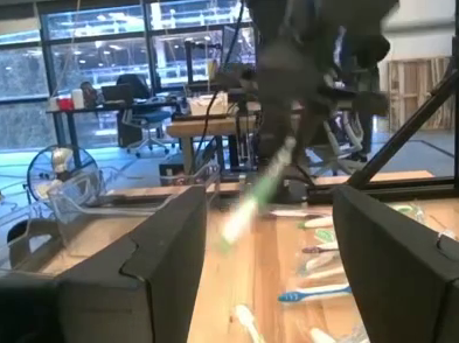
**Q: lateral offset of the toothbrush at (x=324, y=292) from the end effector's fingertips. Answer in cm. Number only. Count left as positive.**
-8.4

**Measured only along the gripper's pointing direction, how far away from the fingertips is the toothbrush at (x=324, y=292), in cm? Number only.**
25.3

